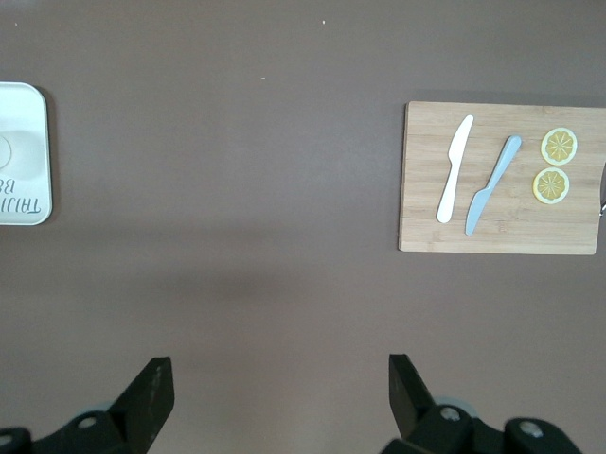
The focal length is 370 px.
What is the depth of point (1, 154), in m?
0.57
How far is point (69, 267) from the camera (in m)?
0.60
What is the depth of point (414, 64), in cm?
57.5
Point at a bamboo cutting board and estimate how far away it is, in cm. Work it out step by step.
Position in the image: (501, 181)
Endpoints: (499, 252), (505, 104)
Size in the image = sqrt((505 - 499)^2 + (252 - 104)^2) = 148 px
Actual size: about 23.8 cm
Distance = focal length * actual size / size in the image = 370 * 23.8 / 148 = 59.5 cm
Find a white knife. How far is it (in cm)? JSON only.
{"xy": [454, 170], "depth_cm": 58.0}
